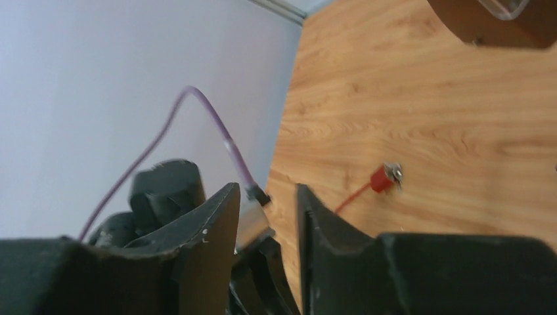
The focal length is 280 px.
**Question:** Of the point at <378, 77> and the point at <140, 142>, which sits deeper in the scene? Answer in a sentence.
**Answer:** In terms of distance to the camera, between the point at <378, 77> and the point at <140, 142> the larger belongs to the point at <140, 142>.

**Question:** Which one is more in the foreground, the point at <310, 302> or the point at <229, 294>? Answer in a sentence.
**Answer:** In this photo, of the point at <310, 302> and the point at <229, 294>, the one closer to the camera is the point at <310, 302>.

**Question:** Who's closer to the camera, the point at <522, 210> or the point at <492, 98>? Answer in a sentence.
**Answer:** The nearer to the camera, of the point at <522, 210> and the point at <492, 98>, is the point at <522, 210>.

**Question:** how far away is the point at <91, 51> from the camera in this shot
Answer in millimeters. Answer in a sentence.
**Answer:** Relative to the camera, the point at <91, 51> sits at a depth of 638 mm.

